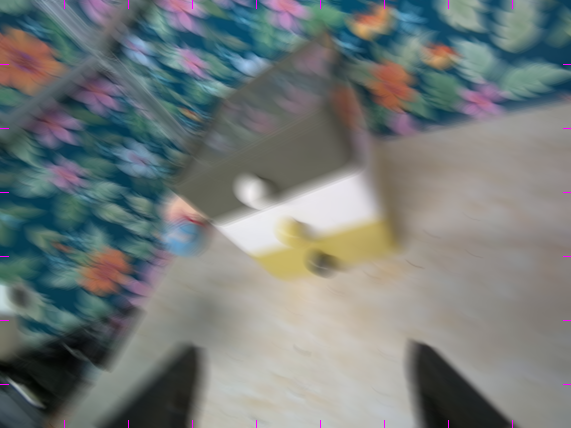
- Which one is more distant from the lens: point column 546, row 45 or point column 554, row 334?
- Point column 546, row 45.
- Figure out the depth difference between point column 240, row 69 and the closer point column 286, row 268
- 0.147 metres.
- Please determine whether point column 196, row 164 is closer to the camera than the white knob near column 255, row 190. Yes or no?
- No.
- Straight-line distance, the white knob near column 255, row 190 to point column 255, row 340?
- 0.227 metres.
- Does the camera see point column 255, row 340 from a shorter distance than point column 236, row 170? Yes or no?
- No.
